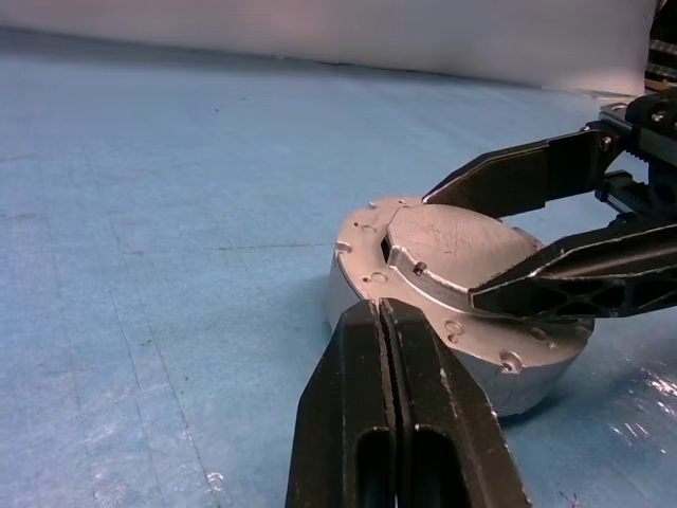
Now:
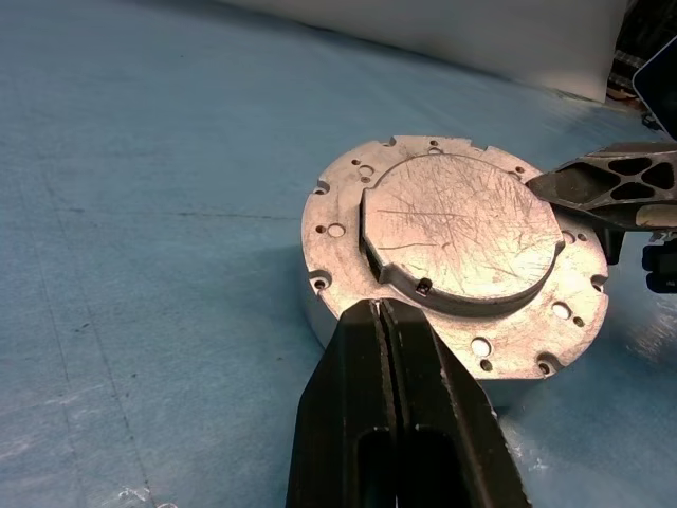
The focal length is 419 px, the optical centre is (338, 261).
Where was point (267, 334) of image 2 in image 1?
[293, 343]
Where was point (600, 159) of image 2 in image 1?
moved
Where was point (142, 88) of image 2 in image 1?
[185, 145]
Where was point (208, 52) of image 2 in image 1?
[240, 105]
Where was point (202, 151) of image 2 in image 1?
[236, 194]
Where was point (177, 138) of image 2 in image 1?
[215, 185]
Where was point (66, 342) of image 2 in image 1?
[135, 355]
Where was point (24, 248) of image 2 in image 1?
[101, 285]
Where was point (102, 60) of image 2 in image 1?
[151, 126]
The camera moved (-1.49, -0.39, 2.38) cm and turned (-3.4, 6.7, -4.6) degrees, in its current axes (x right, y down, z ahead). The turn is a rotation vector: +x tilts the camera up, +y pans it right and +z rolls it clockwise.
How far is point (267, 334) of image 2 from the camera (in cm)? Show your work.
In image 1: (293, 343)
Lens distortion: small
Without the rotation = (293, 343) rotated by (3.4, -6.7, 4.6) degrees = (238, 313)
Disparity in x = 238 - 267 = -29 px
Pixels from centre = 238 - 338 = -100 px
Depth = (focal length * move right - pixels from centre * move ahead) / disparity = (419 * (-1.49) - (-100) * 2.38) / (-29) = (-624.31 - (-238)) / (-29) = -386.31 / (-29) = 13.3 cm
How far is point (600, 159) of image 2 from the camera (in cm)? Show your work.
In image 1: it moved, so can't triangulate
Estimated depth ~ 14.6 cm
